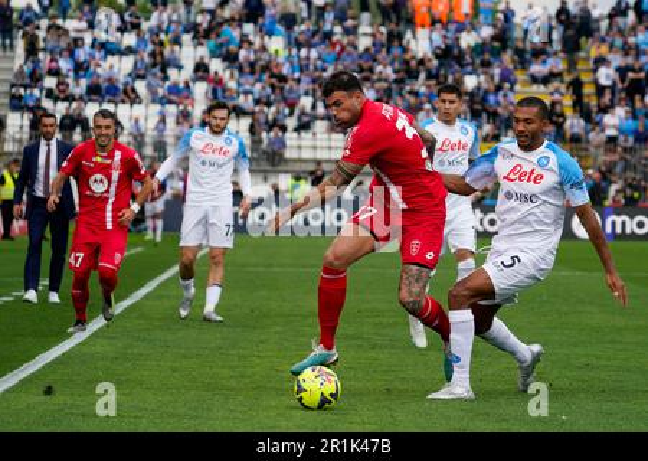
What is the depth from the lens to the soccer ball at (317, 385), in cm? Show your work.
Edge pixels: (294, 388), (341, 387)
Physical span across the view: about 31.6 cm
Span in pixels = sqrt((341 - 294)^2 + (388 - 387)^2) = 47 px
Focal length: about 1490 px
Distance = focal length * physical span / span in pixels = 1490 * 31.6 / 47 = 1001.8 cm
